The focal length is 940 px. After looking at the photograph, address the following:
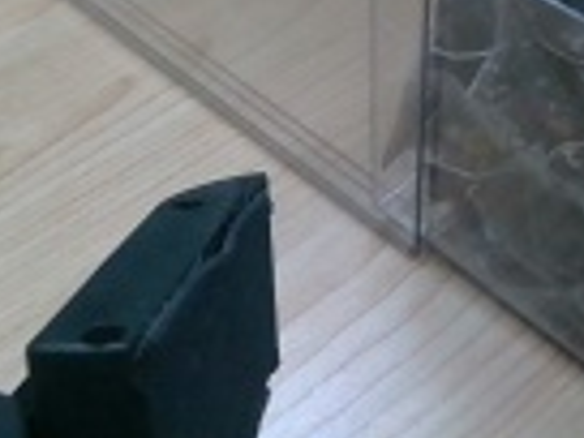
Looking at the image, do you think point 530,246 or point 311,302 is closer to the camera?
point 530,246

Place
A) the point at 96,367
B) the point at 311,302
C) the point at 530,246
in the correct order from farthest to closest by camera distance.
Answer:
the point at 311,302
the point at 530,246
the point at 96,367

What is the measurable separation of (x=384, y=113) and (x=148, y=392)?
17.2 centimetres

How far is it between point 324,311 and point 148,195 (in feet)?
0.223

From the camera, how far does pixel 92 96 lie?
1.043 feet

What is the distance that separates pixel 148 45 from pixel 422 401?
0.157 metres

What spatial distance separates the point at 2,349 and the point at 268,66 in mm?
101

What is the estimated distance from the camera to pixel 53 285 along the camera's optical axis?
10.44 inches

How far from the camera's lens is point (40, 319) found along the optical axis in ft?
0.847

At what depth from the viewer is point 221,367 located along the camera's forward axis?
8.9 centimetres

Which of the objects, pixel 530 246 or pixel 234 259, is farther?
pixel 530 246

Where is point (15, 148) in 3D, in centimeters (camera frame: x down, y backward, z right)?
(-2.2, -30.2, -8.2)

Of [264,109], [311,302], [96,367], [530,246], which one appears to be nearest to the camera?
[96,367]

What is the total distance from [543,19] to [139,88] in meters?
0.168

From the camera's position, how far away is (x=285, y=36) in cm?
25.3

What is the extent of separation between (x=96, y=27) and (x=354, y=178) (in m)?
0.128

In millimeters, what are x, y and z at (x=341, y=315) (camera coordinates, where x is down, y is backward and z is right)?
(26, -253, 14)

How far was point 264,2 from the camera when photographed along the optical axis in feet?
0.827

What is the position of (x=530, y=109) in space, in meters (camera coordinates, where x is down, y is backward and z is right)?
(-0.025, -0.203, 0.054)

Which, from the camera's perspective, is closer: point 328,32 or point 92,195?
point 328,32

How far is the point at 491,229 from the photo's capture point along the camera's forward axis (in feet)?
0.767

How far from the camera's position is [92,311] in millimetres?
78

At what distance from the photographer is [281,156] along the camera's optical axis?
29.0 centimetres
